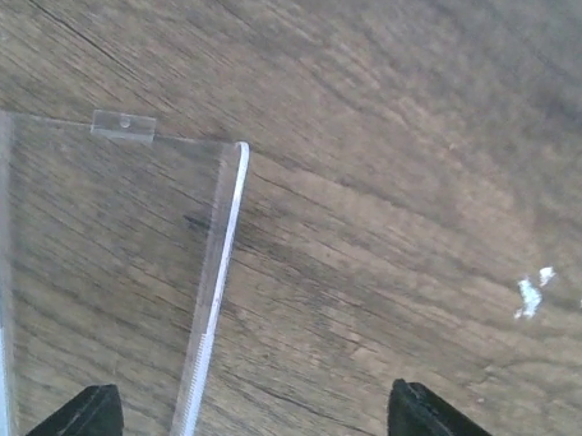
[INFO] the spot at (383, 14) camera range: 21.7 centimetres
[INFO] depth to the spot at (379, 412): 18.6 centimetres
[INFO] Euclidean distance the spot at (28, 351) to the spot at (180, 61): 10.9 centimetres
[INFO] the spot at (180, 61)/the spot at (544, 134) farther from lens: the spot at (544, 134)
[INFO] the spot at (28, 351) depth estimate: 14.3 centimetres
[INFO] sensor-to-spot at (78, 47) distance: 16.3 centimetres
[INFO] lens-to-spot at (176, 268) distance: 16.4 centimetres
